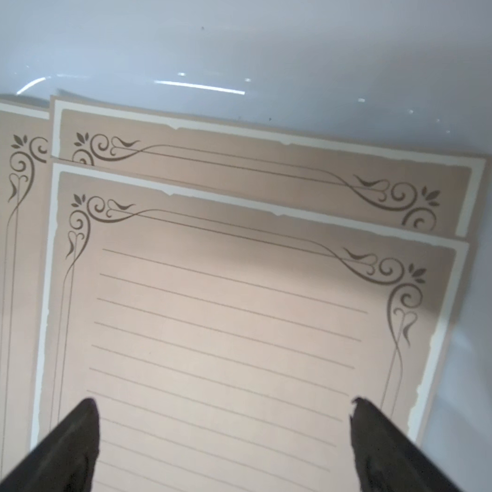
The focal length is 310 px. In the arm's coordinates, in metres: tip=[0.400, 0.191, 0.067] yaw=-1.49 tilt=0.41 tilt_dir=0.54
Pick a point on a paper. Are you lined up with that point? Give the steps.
Paper: at (225, 317)
Spot straight below the gripper: (247, 337)
Error right in the image ≈ -0.010 m
Error up in the image ≈ 0.008 m
Image right, in the arm's axes = (cos(yaw), sin(yaw)) = (cos(-1.49), sin(-1.49)) = (0.081, -0.997)
Image up, in the arm's axes = (-sin(yaw), cos(yaw)) = (0.997, 0.081)
Move = error right · image right + error up · image up = -0.010 · (0.081, -0.997) + 0.008 · (0.997, 0.081) = (0.007, 0.011) m
Goal = tip + move = (0.400, 0.191) + (0.007, 0.011) = (0.407, 0.202) m
Distance to move = √(0.007² + 0.011²) = 0.013 m
Lined up (within 0.02 m)? 0.013 < 0.02, so yes
